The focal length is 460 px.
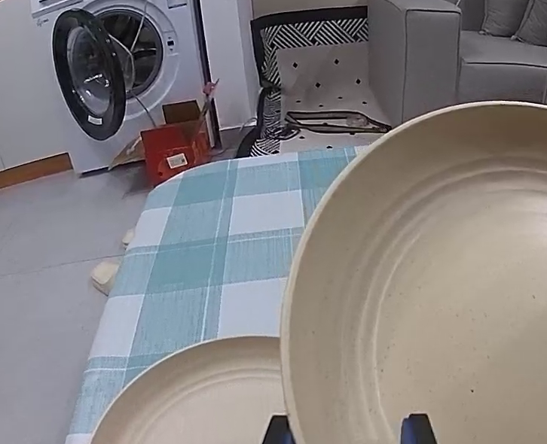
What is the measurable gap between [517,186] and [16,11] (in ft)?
6.36

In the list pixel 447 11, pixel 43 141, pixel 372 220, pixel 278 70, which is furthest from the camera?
pixel 278 70

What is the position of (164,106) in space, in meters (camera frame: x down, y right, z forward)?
(-0.432, -0.406, 1.641)

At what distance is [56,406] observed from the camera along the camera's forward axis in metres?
0.87

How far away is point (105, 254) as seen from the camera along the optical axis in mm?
1318

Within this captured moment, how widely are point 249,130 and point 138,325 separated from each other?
1.43 m

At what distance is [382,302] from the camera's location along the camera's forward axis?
0.484 feet

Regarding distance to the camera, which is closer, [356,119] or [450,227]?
[450,227]

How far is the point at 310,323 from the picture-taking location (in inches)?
5.09

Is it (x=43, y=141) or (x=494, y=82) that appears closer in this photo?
(x=494, y=82)

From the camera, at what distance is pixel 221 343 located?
0.31 m

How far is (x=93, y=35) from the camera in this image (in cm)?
124.9

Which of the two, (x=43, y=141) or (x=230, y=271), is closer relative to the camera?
(x=230, y=271)

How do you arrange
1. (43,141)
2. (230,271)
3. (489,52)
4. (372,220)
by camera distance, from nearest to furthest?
(372,220)
(230,271)
(489,52)
(43,141)

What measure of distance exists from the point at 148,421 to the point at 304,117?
1.77 metres

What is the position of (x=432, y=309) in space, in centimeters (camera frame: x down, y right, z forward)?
(2.9, 5.3, 14.7)

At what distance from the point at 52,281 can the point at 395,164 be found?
51.88 inches

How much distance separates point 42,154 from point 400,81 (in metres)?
1.50

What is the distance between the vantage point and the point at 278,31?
2.02m

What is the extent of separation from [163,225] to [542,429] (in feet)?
1.45

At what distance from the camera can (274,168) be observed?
575mm

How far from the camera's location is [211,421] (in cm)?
27.8

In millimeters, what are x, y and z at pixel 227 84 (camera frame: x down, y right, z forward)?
(-515, -183, 1675)
